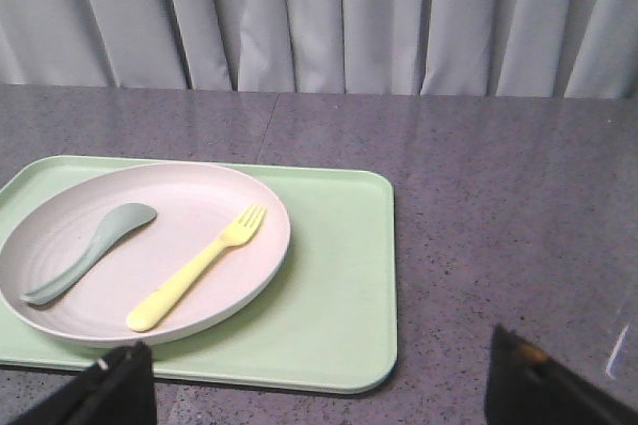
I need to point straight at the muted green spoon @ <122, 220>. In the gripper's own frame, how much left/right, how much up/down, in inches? Left: 6.6 inches, then down: 3.1 inches.
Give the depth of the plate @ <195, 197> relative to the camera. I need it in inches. 19.9 inches.
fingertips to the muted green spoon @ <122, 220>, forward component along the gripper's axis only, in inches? 13.3 inches.
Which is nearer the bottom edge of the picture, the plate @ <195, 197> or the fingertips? The fingertips.
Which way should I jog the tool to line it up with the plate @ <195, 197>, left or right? Left.
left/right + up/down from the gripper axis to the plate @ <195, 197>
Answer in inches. Left: 4.5 inches, then down: 2.8 inches.
